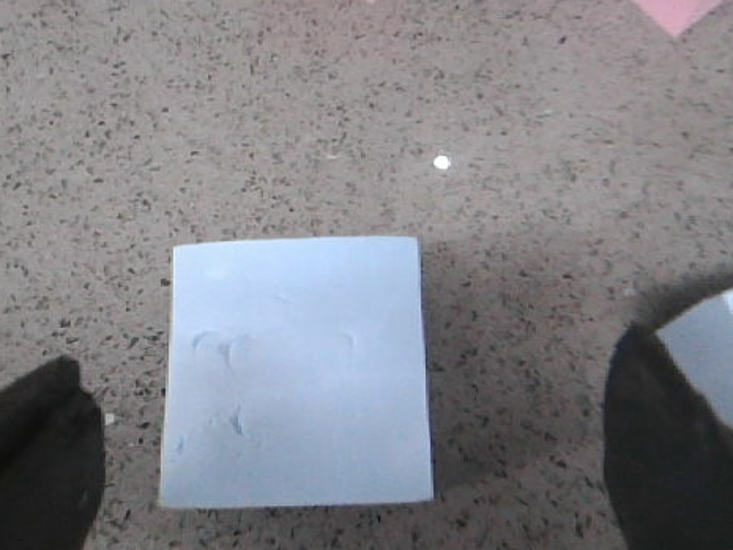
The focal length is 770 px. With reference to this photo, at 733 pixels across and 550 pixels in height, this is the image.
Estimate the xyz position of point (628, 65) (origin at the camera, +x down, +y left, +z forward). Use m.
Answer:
(-0.073, -0.091, 0.266)

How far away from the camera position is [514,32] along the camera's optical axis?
270 millimetres

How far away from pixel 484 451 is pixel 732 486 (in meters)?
0.151

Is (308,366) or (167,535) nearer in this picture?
(308,366)

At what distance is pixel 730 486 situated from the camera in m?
0.079

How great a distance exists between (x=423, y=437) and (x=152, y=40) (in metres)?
0.175

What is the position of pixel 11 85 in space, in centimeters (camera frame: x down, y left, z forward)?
(-6.4, 11.9, 26.1)

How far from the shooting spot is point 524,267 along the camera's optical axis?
24.3cm

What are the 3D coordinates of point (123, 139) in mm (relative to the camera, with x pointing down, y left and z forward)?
(-45, 80, 255)

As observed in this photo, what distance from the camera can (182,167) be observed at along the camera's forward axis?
0.828ft

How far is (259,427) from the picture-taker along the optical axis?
170 millimetres

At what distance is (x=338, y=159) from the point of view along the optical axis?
0.254 m

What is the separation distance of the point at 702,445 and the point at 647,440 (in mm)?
11

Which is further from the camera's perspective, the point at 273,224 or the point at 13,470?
the point at 273,224

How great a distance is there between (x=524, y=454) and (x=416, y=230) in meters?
0.075

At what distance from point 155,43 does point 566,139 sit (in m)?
0.145

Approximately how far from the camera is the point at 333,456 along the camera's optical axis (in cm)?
16.9

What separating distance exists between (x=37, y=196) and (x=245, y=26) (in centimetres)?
9.1

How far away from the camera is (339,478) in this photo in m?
0.167

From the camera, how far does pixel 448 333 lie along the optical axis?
23.7 cm

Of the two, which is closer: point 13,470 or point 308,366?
point 13,470

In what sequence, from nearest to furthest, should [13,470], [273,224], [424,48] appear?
[13,470] → [273,224] → [424,48]

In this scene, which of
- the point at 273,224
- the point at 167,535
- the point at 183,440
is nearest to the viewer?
the point at 183,440
